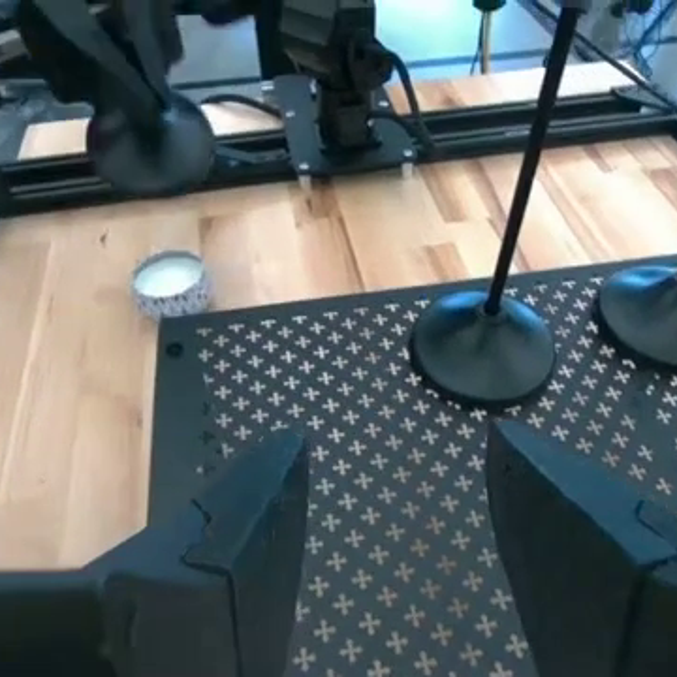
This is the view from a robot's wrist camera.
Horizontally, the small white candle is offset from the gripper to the left.
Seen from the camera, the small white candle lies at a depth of 0.493 metres.
